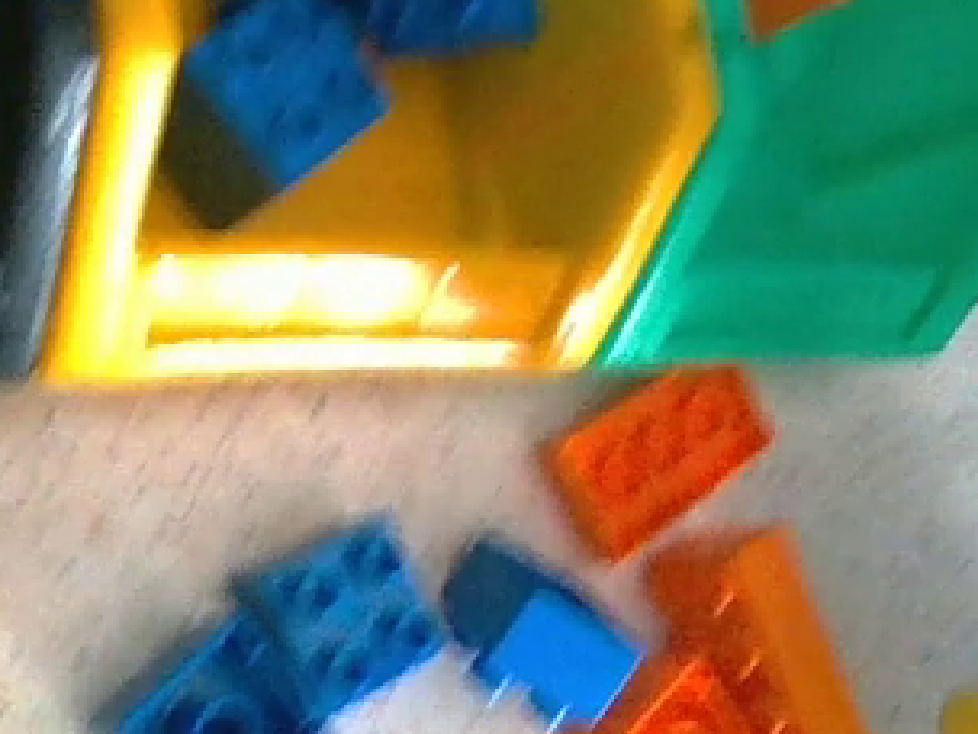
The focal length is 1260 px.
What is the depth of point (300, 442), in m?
0.273
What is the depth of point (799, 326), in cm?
30.6
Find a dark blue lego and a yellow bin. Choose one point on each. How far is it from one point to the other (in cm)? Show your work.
Dark blue lego: pixel (278, 91), depth ~ 23.7 cm
Yellow bin: pixel (513, 169), depth ~ 28.4 cm
Offset across the image ~ 5.0 cm
Depth offset = 28.4 - 23.7 = 4.7 cm
Straight-line distance = sqrt(offset across the image**2 + depth offset**2) = sqrt(5.0**2 + 4.7**2) = 6.9 cm
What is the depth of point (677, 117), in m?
0.241
